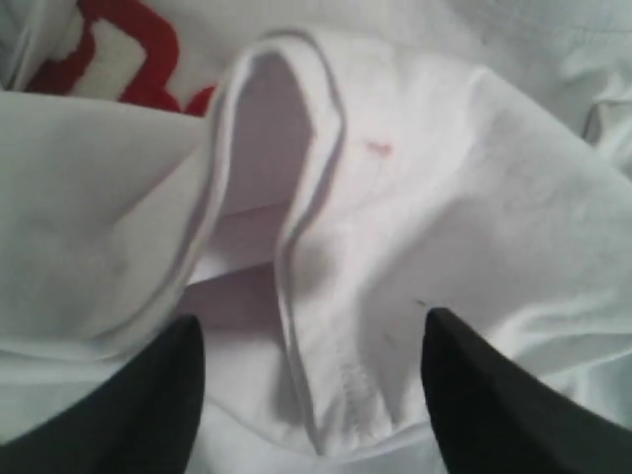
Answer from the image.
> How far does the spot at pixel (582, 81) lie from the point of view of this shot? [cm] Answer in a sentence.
The spot at pixel (582, 81) has a depth from the camera of 16.5 centimetres.
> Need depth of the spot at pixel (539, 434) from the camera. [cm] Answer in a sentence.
Seen from the camera, the spot at pixel (539, 434) lies at a depth of 6.8 centimetres.
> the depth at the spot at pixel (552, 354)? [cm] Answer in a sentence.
Along the camera's viewing axis, the spot at pixel (552, 354) is 15.1 centimetres out.
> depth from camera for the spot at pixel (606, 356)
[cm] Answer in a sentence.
The distance between the lens and the spot at pixel (606, 356) is 15.1 centimetres.
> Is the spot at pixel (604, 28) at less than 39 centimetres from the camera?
Yep
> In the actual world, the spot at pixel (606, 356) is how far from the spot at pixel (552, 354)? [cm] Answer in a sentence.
Between the spot at pixel (606, 356) and the spot at pixel (552, 354), the distance is 1.7 centimetres.
